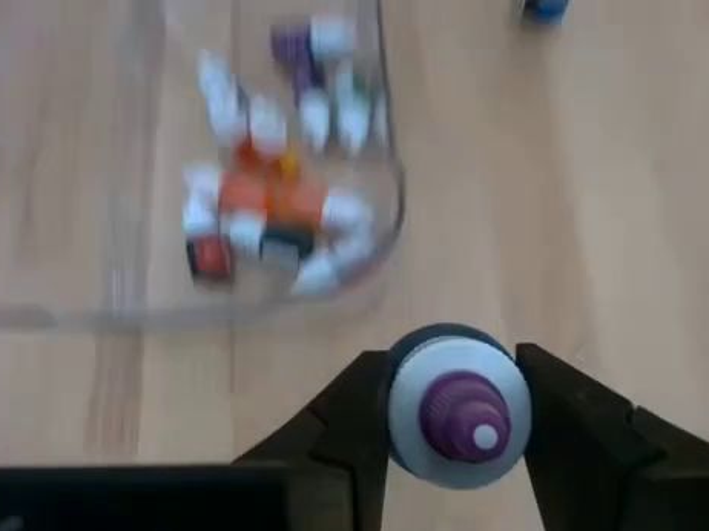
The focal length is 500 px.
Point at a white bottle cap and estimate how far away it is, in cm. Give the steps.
Pixel: (332, 29)
Opposite edges: (310, 37), (355, 37)
Apparent size = 355 - 310 = 45 px
Physical size ≈ 2.8 cm
Distance = focal length × physical size / apparent size = 500 × 2.8 / 45 = 31.1 cm
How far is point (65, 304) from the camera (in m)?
0.27
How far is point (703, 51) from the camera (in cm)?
29.6
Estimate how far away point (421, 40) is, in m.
0.30
